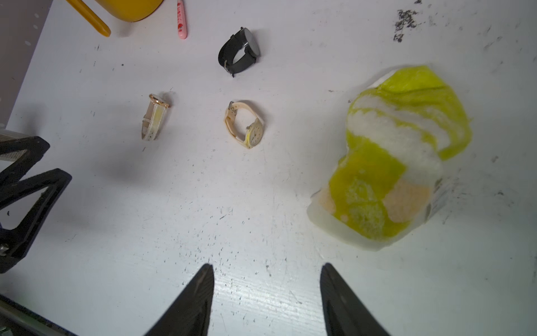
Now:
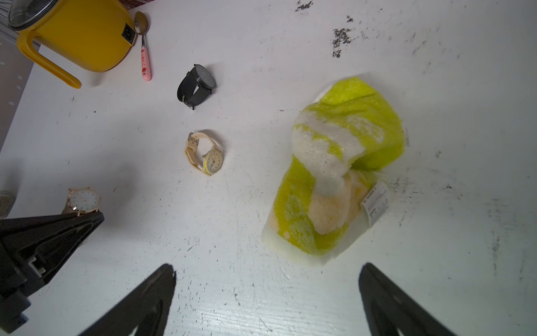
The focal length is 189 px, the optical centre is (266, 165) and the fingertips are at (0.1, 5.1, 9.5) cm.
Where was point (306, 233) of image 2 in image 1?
[374, 219]
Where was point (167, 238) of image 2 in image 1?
[199, 204]
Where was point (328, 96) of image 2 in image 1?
[389, 82]
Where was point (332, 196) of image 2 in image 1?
[426, 187]
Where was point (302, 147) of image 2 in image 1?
[383, 132]
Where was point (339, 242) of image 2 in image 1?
[402, 231]
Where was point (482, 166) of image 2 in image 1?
out of view
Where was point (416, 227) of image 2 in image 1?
[463, 227]
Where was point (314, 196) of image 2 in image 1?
[401, 184]
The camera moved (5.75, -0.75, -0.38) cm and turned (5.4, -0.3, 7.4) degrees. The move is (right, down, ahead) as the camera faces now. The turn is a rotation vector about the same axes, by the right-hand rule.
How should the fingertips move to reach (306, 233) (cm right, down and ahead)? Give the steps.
Same point in image 1: (374, 219)
Lens distortion: small
With the camera's turn undone = (374, 219) rotated by (-5.4, 0.3, -7.4) degrees = (386, 224)
Parallax in x = 386 − 306 = 80 px
Pixels from centre = 386 − 266 = 120 px
Depth = (focal length × move right − pixels from centre × move ahead) / parallax = (189 × 5.75 − 120 × (-0.38)) / 80 = (1086.75 − (-45.6)) / 80 = 1132.35 / 80 = 14.2 cm
Right of the camera ≈ 3.0 cm
Down from the camera ≈ 4.7 cm
Offset = (right, down, depth) − fingertips = (3.0, 4.7, 14.2) − (0.1, 5.1, 9.5) = (2.9, -0.4, 4.7) cm
Between the fingers? no
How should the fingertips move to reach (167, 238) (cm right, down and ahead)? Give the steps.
Same point in image 1: (199, 204)
Lens distortion: small
With the camera's turn undone = (199, 204) rotated by (-5.4, 0.3, -7.4) degrees = (205, 231)
Parallax in x = 205 − 167 = 38 px
Pixels from centre = 205 − 266 = -61 px
Depth = (focal length × move right − pixels from centre × move ahead) / parallax = (189 × 5.75 − (-61) × (-0.38)) / 38 = (1086.75 − 23.18) / 38 = 1063.57 / 38 = 28.0 cm
Right of the camera ≈ -14.8 cm
Down from the camera ≈ 10.0 cm
Offset = (right, down, depth) − fingertips = (-14.8, 10.0, 28.0) − (0.1, 5.1, 9.5) = (-14.9, 4.9, 18.5) cm
Between the fingers? no
